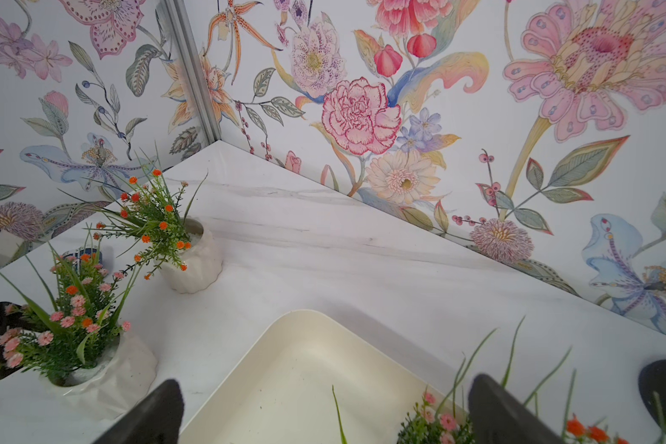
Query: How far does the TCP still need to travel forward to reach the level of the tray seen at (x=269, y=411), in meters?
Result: Measured along the approach axis, the fingertips are short of the tray seen at (x=269, y=411) by 0.160 meters.
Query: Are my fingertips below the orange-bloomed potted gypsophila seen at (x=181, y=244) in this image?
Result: Yes.
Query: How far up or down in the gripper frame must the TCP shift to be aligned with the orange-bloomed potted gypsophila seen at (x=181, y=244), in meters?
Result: The up/down move of the end effector in its own frame that lines it up with the orange-bloomed potted gypsophila seen at (x=181, y=244) is 0.074 meters down.
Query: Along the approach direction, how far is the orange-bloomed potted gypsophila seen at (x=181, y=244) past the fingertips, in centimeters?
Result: The along-axis distance from the fingertips to the orange-bloomed potted gypsophila seen at (x=181, y=244) works out to 24.4 centimeters.
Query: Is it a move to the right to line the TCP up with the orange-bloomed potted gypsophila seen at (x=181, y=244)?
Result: No
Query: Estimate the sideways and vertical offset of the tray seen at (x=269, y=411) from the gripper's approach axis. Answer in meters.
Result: The in-plane displacement from the gripper axis to the tray seen at (x=269, y=411) amounts to 0.065 meters to the left and 0.241 meters down.
